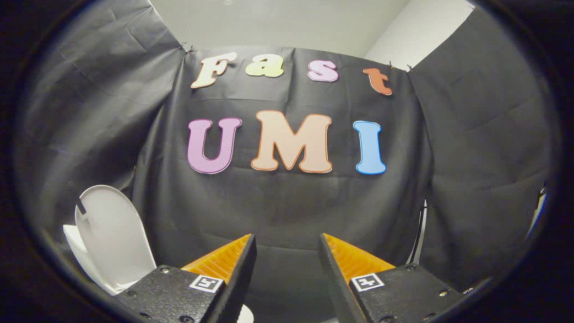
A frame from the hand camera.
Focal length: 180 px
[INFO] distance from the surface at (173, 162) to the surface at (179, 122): 28.1 cm
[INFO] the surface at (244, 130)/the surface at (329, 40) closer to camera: The surface at (244, 130)
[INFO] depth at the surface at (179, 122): 83.2 cm
